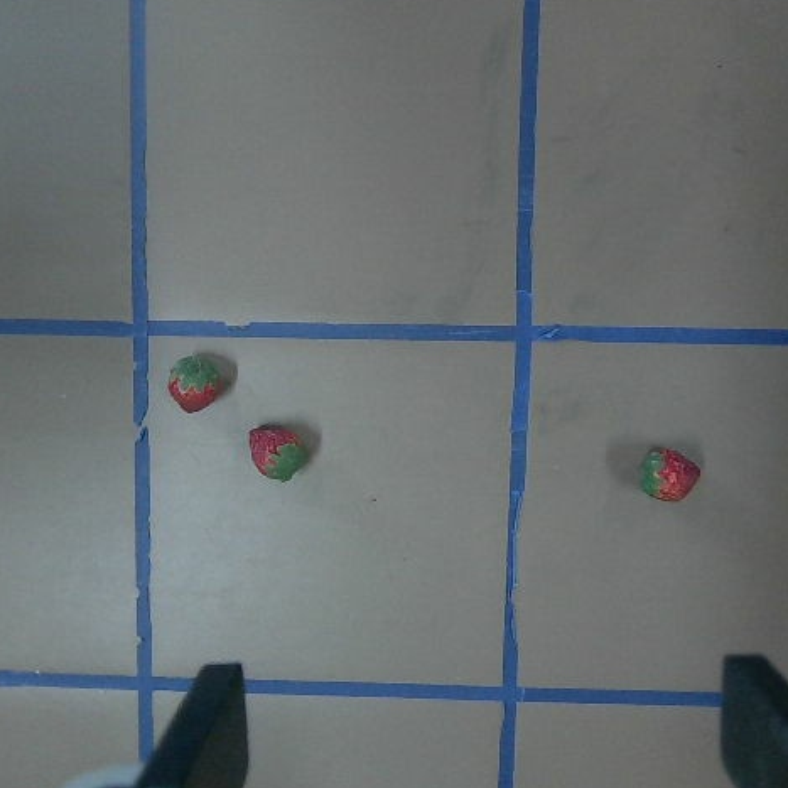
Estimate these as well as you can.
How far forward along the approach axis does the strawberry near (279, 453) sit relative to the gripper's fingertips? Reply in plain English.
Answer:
In the pointing direction, the distance still to close between the jaws and the strawberry near (279, 453) is 0.312 metres.
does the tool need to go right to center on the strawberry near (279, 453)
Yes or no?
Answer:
No.
